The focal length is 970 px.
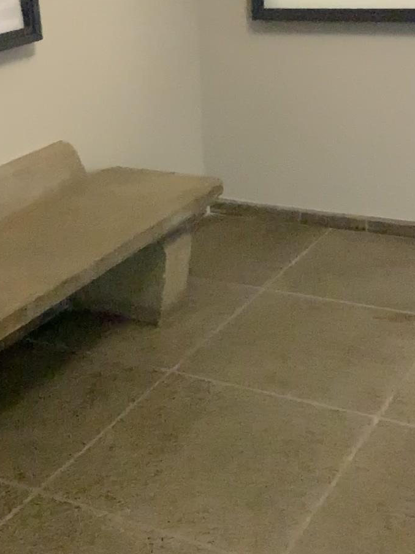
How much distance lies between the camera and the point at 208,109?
4316 mm

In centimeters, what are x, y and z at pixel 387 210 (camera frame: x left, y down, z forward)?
(-75, -28, 406)

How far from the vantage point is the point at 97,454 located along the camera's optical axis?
2.68m

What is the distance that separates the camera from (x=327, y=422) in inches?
109

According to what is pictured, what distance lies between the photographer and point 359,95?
12.9ft

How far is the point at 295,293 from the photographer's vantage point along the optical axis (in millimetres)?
3569

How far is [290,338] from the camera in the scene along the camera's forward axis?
128 inches

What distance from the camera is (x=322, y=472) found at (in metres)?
2.54

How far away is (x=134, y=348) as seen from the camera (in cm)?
323

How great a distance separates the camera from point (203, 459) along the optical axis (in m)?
2.64

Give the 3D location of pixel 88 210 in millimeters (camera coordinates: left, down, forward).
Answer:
(387, -216, 3152)
